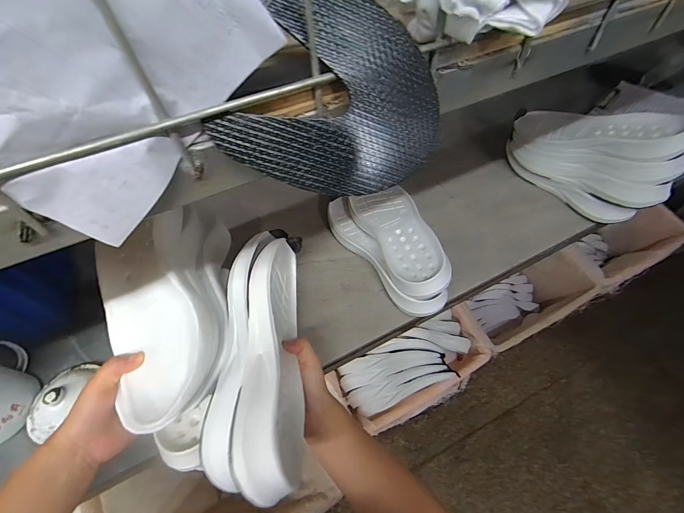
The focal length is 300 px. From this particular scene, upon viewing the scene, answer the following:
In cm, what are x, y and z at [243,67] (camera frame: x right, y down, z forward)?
(-4.0, -7.6, 12.2)

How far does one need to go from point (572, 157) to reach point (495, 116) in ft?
1.117

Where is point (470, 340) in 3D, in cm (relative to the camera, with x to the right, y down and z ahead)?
(38.2, 25.1, 90.3)

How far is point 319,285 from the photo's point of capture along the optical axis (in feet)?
1.739

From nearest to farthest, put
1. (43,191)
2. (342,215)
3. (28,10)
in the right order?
(28,10) → (43,191) → (342,215)

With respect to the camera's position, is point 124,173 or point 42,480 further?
point 42,480

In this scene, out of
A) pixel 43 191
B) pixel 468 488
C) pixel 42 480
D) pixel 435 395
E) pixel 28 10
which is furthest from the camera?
pixel 468 488

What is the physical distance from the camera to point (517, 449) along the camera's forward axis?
116.1 centimetres

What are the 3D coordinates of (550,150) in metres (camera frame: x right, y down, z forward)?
(0.402, -0.205, 0.586)

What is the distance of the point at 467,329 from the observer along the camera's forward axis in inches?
36.07

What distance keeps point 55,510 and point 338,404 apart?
0.276 metres

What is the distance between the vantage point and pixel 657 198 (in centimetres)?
49.1

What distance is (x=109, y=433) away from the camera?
321 millimetres

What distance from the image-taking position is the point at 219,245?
431mm

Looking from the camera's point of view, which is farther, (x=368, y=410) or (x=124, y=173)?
(x=368, y=410)

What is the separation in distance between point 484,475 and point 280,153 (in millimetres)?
1401

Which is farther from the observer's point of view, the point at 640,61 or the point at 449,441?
the point at 449,441

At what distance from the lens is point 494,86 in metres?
0.197

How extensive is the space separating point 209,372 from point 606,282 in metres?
1.188

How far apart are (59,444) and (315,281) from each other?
35.8 cm

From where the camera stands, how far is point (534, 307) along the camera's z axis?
1.132m

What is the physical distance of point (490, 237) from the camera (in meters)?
0.584

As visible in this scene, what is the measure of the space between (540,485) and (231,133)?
1505mm
